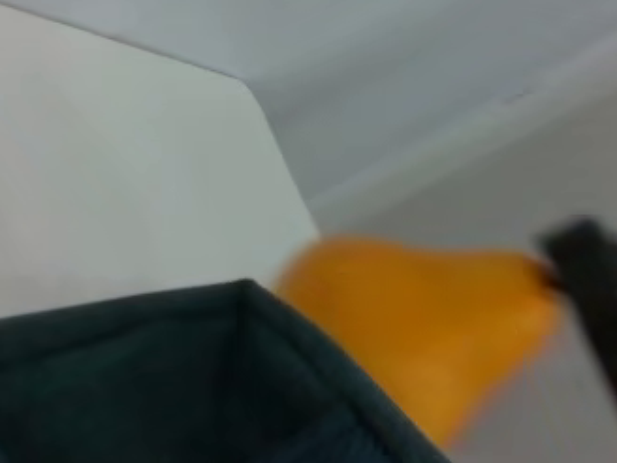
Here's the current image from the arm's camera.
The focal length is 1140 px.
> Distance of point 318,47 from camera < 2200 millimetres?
Yes
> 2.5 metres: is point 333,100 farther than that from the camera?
No
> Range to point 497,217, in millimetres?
1612 millimetres
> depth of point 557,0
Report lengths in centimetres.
102.5 centimetres
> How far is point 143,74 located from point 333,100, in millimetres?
340 millimetres
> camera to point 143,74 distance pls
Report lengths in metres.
0.735 metres
